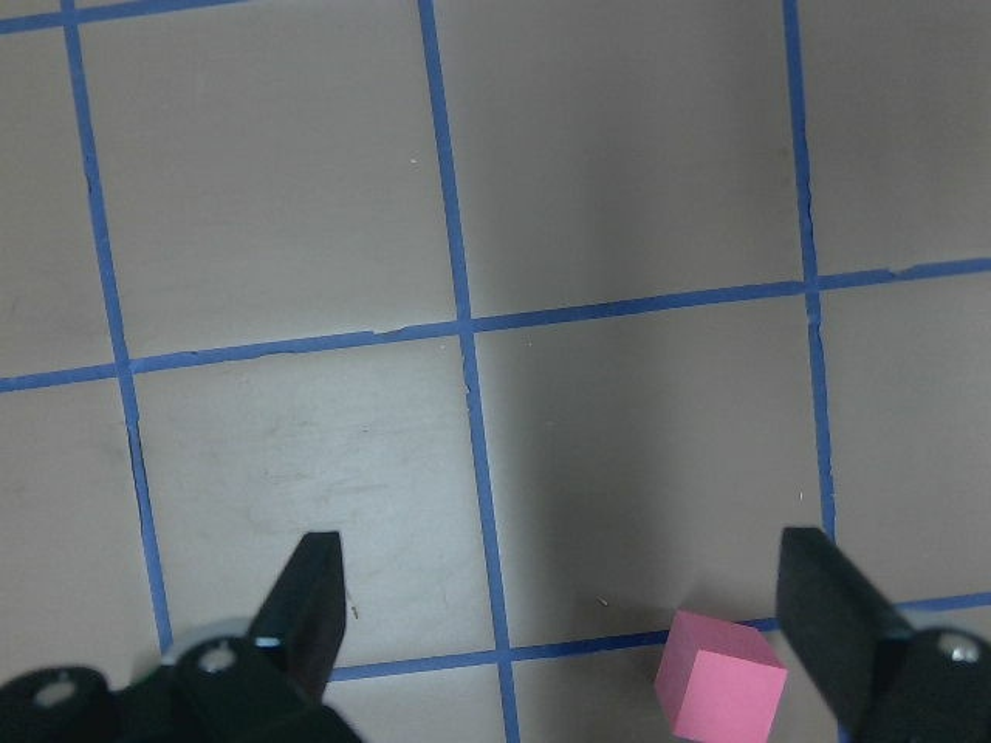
Q1. I want to touch the pink cube. How should I move, in my own frame (centimetres)?
A1. Right 11.6 centimeters; down 21.1 centimeters; forward 25.9 centimeters.

